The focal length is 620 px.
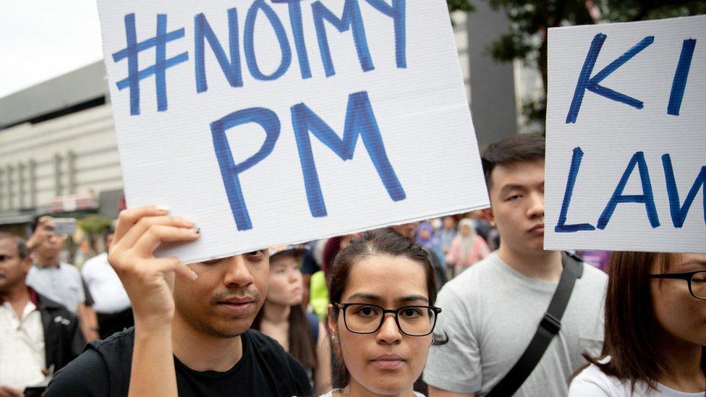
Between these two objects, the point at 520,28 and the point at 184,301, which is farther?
the point at 520,28

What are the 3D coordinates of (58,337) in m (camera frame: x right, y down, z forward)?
(-1.98, 0.93, 4.18)

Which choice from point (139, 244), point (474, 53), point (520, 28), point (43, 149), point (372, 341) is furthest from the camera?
point (43, 149)

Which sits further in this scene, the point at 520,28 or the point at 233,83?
the point at 520,28

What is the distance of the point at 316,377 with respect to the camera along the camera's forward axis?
12.0 feet

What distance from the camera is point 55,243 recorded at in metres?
5.99

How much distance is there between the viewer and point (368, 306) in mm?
1787

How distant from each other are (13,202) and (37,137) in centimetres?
854

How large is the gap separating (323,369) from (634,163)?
2440 mm

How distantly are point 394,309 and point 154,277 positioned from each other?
2.43 ft

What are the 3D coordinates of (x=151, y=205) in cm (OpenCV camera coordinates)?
(-44, 2, 135)

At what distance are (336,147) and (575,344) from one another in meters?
1.55

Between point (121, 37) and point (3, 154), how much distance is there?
6644 cm

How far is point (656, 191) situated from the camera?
1610 mm

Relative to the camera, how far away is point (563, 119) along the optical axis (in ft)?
5.44

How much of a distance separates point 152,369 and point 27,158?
61.8 meters

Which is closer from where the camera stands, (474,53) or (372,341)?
(372,341)

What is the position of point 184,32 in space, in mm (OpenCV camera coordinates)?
(-386, -382, 1429)

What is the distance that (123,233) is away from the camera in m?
1.31

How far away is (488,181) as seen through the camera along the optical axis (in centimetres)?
286

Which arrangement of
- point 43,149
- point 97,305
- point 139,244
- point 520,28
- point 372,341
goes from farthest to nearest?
point 43,149 > point 520,28 > point 97,305 > point 372,341 > point 139,244

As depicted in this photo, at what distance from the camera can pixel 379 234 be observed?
2145 mm

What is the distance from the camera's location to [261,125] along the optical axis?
143 centimetres
